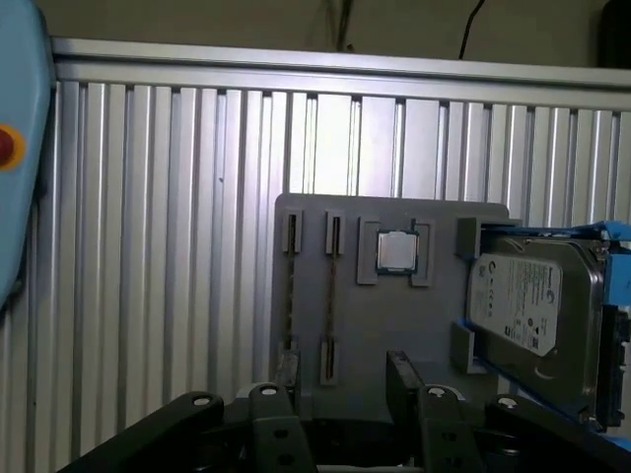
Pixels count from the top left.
A string stretched from the grey holder seen at column 434, row 315 to the ram seen at column 334, row 297 would measure 0.090 metres.
Straight-line distance, pixel column 248, row 371 to pixel column 313, row 236: 0.134 metres.
The estimated distance from pixel column 609, row 391 to pixel column 467, row 230 is 0.151 metres.
